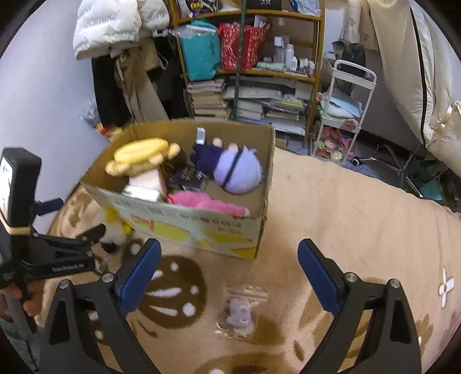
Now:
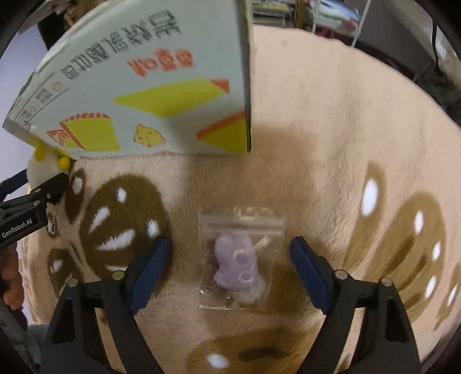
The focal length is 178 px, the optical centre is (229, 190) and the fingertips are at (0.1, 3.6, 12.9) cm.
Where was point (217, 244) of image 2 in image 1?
[231, 302]
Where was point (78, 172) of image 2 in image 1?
[137, 240]
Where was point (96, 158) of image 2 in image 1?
[154, 236]
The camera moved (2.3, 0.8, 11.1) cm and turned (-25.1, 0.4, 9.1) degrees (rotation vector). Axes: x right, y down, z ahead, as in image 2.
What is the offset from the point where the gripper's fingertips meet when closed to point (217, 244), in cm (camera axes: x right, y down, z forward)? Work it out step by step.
Match in image 1: (231, 302)
Lens distortion: too large to triangulate
Depth ≈ 10.7 cm
Right of the camera = (x − centre x) × depth / focal length = (217 − 229) × 10.7 / 178 = -0.7 cm
Down from the camera = (y − centre y) × depth / focal length = (244 − 190) × 10.7 / 178 = 3.2 cm
Offset = (right, down, depth) − fingertips = (-0.7, 3.2, 10.7) − (0.1, 3.6, 12.9) = (-0.8, -0.4, -2.2) cm
Is that point where the fingertips would close? yes
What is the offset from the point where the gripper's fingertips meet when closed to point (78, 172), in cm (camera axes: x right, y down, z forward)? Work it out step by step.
Match in image 1: (137, 240)
Lens distortion: too large to triangulate
Depth ≈ 13.7 cm
Right of the camera ≈ -15.9 cm
Down from the camera ≈ -1.9 cm
Offset = (right, down, depth) − fingertips = (-15.9, -1.9, 13.7) − (0.1, 3.6, 12.9) = (-16.0, -5.5, 0.8) cm
Is that point where the fingertips would close? no
